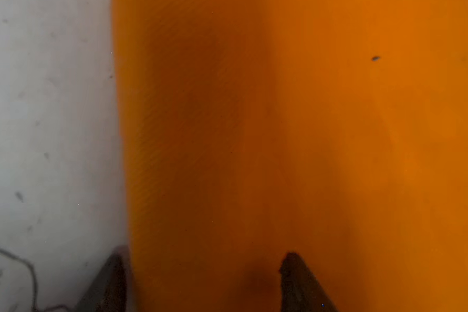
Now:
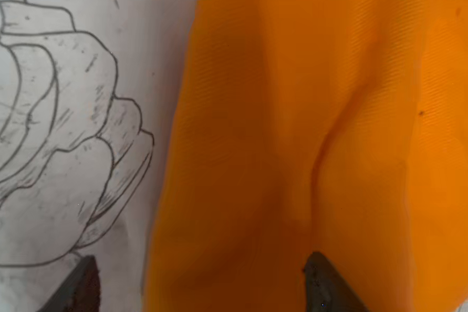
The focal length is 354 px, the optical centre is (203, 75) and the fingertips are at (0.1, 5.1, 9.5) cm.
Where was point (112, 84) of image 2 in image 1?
[30, 298]
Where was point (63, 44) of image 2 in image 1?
out of view
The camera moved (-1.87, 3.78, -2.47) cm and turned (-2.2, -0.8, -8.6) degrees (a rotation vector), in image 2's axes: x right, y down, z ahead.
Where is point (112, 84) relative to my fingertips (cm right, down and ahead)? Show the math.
Same point in image 1: (30, 298)
Lens distortion: small
Without the rotation = (30, 298) rotated by (2.2, 0.8, 8.6) degrees = (10, 251)
Parallax in y = 251 − 84 = 167 px
Pixels from centre = 251 − 75 = 176 px
Depth = (focal length × move down − pixels from centre × move ahead) ÷ parallax = (354 × 3.78 − 176 × (-2.47)) ÷ 167 = (1338.12 − (-434.72)) ÷ 167 = 1772.84 ÷ 167 = 10.6 cm
Right of the camera = (x − centre x) × depth ÷ focal length = (112 − 203) × 10.6 ÷ 354 = -2.7 cm
Down from the camera = (y − centre y) × depth ÷ focal length = (84 − 75) × 10.6 ÷ 354 = 0.3 cm
From the fingertips = (right, down, depth) − fingertips = (-2.7, 0.3, 10.6) − (0.1, 5.1, 9.5) = (-2.8, -4.8, 1.1) cm
Between the fingers? no
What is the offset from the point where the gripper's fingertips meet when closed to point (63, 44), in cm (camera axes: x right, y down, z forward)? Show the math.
Same point in image 1: out of view, so can't triangulate
Depth ≈ 10.5 cm
Right of the camera = (x − centre x) × depth ÷ focal length = (63 − 203) × 10.5 ÷ 354 = -4.2 cm
Down from the camera = (y − centre y) × depth ÷ focal length = (44 − 75) × 10.5 ÷ 354 = -0.9 cm
From the fingertips = (right, down, depth) − fingertips = (-4.2, -0.9, 10.5) − (0.1, 5.1, 9.5) = (-4.3, -6.0, 1.0) cm
Between the fingers? no
